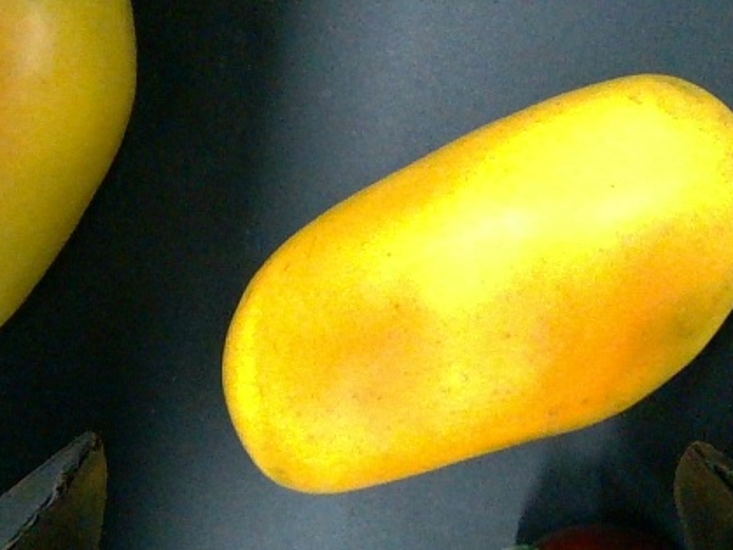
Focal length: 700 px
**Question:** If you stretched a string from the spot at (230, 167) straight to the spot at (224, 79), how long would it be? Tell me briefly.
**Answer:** distance from the spot at (230, 167) to the spot at (224, 79) is roughly 0.9 inches

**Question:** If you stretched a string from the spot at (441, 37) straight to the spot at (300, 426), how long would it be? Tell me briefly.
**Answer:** distance from the spot at (441, 37) to the spot at (300, 426) is roughly 4.0 inches

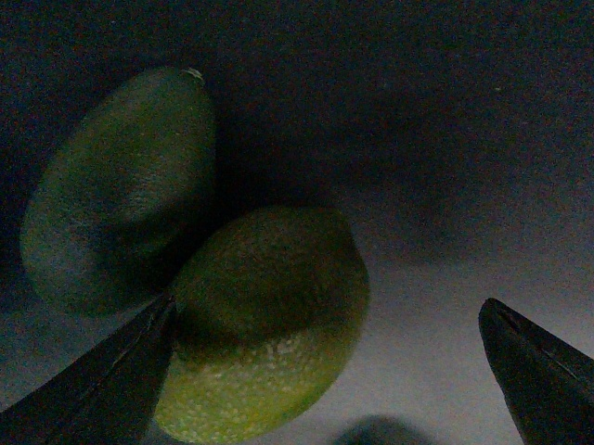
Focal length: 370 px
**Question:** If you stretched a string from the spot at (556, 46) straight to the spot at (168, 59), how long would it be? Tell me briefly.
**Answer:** distance from the spot at (556, 46) to the spot at (168, 59) is roughly 6.4 inches

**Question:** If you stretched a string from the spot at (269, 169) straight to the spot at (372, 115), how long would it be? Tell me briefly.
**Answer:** distance from the spot at (269, 169) to the spot at (372, 115) is roughly 1.9 inches

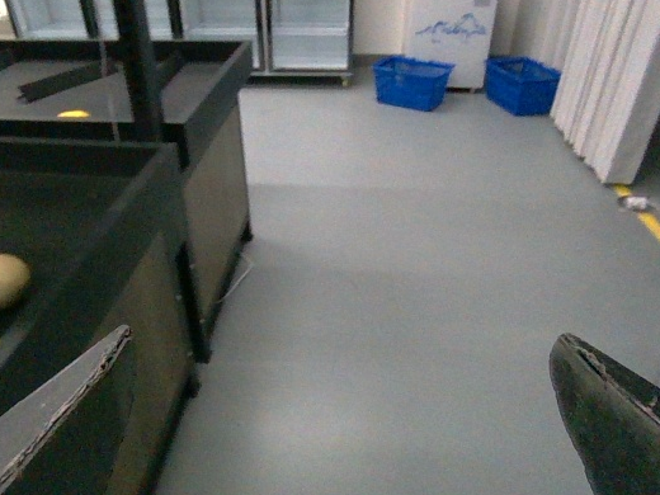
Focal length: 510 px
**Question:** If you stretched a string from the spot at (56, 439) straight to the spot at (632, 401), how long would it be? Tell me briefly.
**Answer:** distance from the spot at (56, 439) to the spot at (632, 401) is roughly 3.4 inches

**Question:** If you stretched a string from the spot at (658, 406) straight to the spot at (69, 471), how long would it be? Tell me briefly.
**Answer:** distance from the spot at (658, 406) to the spot at (69, 471) is roughly 3.5 inches

